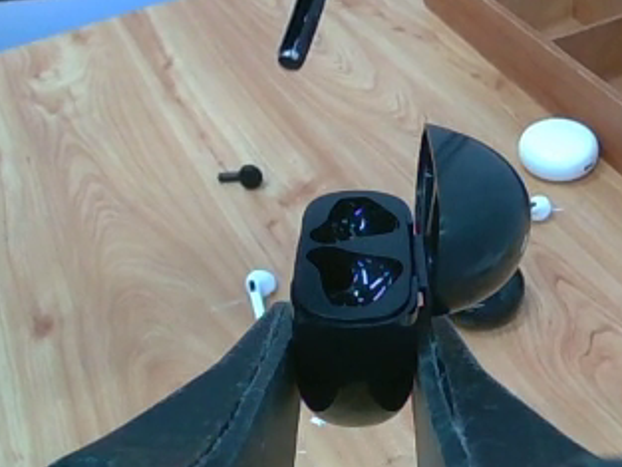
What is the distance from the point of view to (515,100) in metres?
0.54

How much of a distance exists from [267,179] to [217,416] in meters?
0.42

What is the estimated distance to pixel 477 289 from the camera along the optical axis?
0.391ft

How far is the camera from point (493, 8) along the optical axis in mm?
545

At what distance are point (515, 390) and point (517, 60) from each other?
26.8cm

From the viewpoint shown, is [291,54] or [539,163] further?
[539,163]

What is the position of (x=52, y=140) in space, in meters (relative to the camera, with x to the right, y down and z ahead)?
(-0.187, -0.068, 0.585)

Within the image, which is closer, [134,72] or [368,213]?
[368,213]

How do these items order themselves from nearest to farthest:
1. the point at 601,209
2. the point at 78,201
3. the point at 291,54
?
the point at 291,54 < the point at 601,209 < the point at 78,201

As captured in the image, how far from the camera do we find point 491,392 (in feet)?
0.33

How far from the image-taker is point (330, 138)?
53.7 cm

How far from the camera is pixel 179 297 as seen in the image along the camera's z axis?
0.45 meters

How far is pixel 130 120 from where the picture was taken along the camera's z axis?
23.16 inches

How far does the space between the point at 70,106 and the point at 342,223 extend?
20.45 inches

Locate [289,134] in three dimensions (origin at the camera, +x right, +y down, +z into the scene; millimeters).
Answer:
(-14, -70, 548)

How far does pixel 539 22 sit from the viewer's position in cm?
58.7

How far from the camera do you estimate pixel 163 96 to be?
60.5 centimetres

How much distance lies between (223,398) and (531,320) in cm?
32.4

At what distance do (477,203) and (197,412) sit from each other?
0.180 feet

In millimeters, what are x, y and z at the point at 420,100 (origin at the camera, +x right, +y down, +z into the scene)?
(80, -97, 557)

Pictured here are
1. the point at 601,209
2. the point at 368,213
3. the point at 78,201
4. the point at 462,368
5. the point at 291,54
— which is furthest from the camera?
the point at 78,201

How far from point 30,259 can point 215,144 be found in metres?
0.14

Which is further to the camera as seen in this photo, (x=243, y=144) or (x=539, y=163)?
(x=243, y=144)
